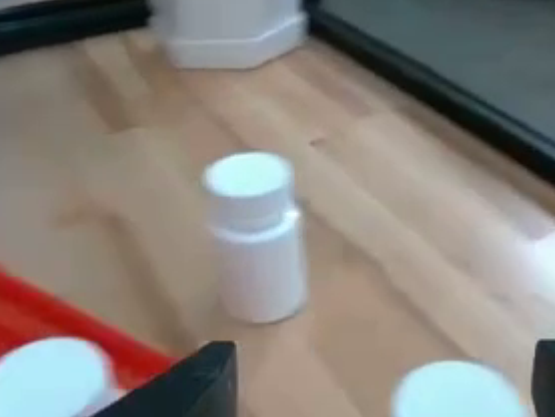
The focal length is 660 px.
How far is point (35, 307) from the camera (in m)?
0.240
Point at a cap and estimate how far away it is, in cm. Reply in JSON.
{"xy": [455, 401], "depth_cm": 17.9}
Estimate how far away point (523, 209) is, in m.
0.373
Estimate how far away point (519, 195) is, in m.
0.384
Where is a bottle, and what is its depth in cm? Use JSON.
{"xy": [255, 219], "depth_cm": 27.0}
